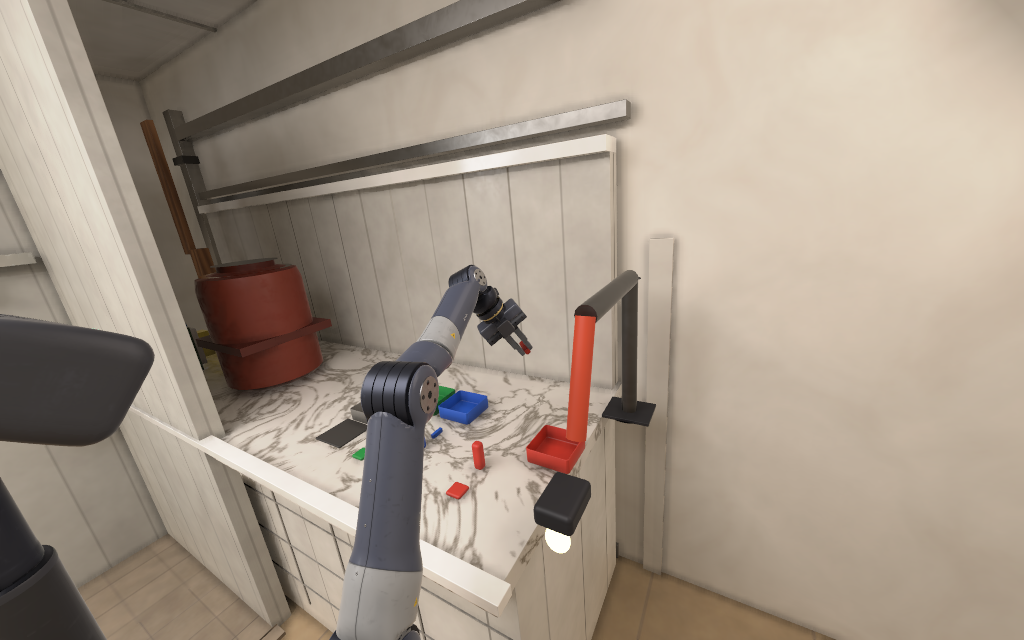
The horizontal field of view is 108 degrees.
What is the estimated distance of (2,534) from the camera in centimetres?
23.5

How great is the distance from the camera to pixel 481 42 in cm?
143.6

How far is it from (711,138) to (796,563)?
1.59m

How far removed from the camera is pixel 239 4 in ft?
6.50

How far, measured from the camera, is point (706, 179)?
1204 mm

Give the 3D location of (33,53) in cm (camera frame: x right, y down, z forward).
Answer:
(-135.2, -75.3, 105.5)

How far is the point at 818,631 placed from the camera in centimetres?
146.6

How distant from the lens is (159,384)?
140.4 centimetres

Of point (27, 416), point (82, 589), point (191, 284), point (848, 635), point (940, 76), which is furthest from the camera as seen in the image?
point (191, 284)

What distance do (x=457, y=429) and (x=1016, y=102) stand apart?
1.69m

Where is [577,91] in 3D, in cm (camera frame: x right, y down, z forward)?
(23.1, -80.7, 131.8)

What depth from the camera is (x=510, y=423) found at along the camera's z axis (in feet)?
4.41

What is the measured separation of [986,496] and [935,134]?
104.7 cm

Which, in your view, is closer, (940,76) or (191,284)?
(940,76)

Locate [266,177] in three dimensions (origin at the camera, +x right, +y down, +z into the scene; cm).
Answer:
(-156.7, -91.0, 238.3)

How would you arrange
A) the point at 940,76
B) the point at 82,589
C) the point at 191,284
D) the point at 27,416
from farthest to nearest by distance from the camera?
the point at 191,284
the point at 82,589
the point at 940,76
the point at 27,416

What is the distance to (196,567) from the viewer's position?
1.98m

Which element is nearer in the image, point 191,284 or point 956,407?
point 956,407

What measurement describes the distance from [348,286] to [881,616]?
8.939 ft

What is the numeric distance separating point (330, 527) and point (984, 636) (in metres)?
2.17

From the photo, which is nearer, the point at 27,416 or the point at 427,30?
the point at 27,416

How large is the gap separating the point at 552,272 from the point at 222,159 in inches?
101.70

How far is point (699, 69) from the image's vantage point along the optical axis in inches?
44.47
